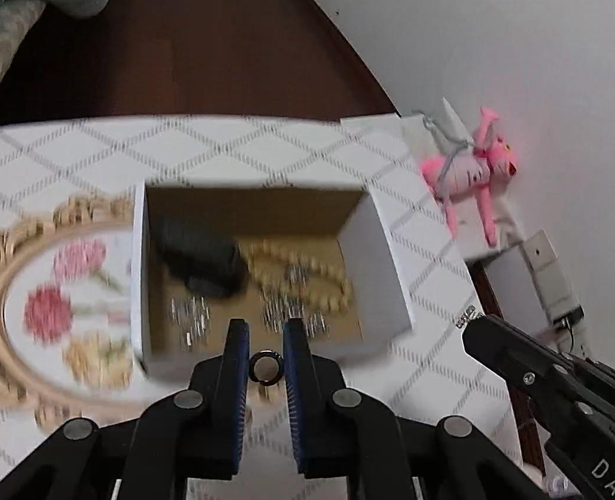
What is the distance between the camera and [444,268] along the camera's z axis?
36.7cm

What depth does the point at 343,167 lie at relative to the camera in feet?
1.286

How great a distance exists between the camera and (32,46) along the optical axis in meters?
0.914

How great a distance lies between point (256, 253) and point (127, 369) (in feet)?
0.456

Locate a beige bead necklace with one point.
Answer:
(307, 273)

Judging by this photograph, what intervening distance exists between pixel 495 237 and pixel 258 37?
1.201 meters

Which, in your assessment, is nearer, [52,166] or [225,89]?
[52,166]

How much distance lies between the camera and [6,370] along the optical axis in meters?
0.184

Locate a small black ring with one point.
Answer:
[264, 367]

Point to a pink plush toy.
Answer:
[472,176]

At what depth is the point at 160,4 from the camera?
1279mm

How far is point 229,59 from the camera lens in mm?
1171

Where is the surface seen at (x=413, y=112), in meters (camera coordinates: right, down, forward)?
(0.357, -0.445, 1.091)

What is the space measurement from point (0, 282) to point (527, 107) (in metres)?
0.982

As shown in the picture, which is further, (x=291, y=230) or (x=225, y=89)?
(x=225, y=89)

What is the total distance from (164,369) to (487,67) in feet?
3.181

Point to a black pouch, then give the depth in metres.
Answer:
(204,260), 0.233 metres

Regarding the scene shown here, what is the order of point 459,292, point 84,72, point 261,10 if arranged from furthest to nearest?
point 261,10, point 84,72, point 459,292

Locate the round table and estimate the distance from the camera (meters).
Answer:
[378, 165], 0.414 meters

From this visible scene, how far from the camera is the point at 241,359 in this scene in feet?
0.357

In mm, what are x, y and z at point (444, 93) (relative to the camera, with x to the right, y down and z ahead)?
(417, -449, 939)

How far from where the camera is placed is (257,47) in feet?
4.165

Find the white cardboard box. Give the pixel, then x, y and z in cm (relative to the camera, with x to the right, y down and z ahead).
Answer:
(381, 267), at (5.7, 1.4, 27.2)
